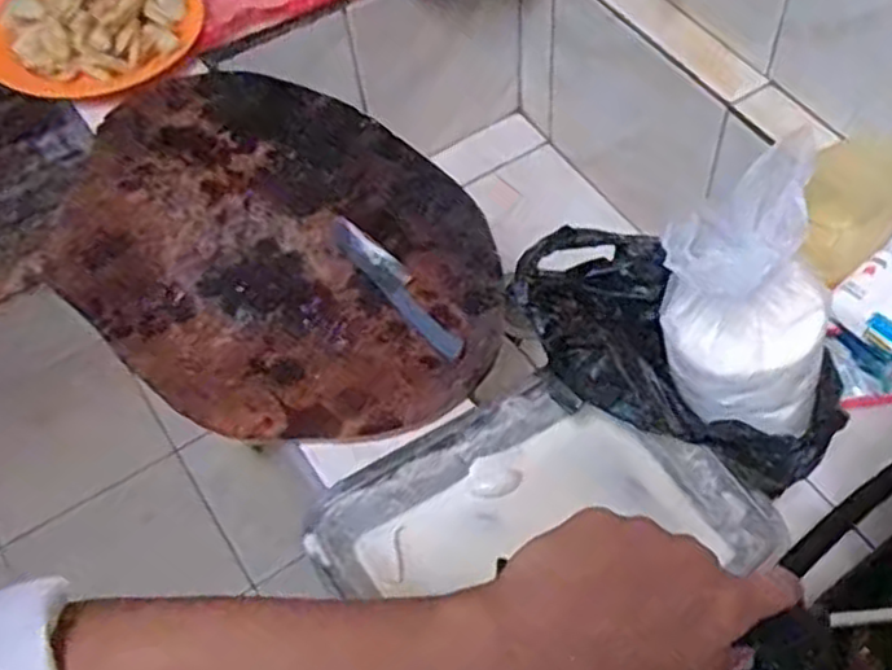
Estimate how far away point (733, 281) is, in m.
0.537
